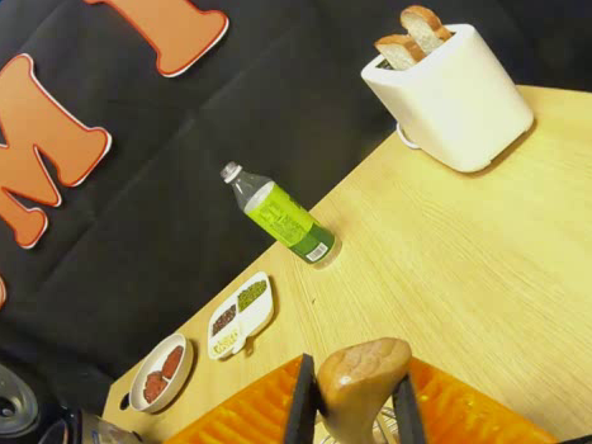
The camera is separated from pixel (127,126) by 69.5 centimeters.
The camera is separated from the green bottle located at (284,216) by 54.6 centimeters.
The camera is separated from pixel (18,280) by 81.4 centimeters.
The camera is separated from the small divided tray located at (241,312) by 64.4 centimeters.
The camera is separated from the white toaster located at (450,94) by 36.4 centimeters.
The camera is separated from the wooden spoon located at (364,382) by 11.8 centimeters.
